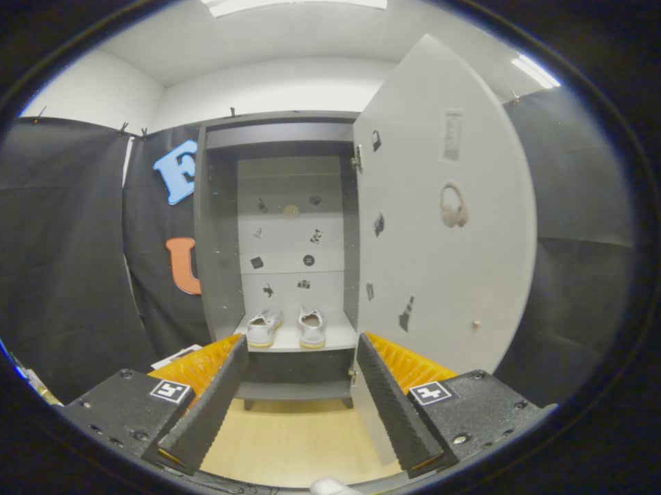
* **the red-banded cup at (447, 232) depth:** no red-banded cup in view
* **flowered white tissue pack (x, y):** not visible
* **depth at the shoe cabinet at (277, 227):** 0.710 meters
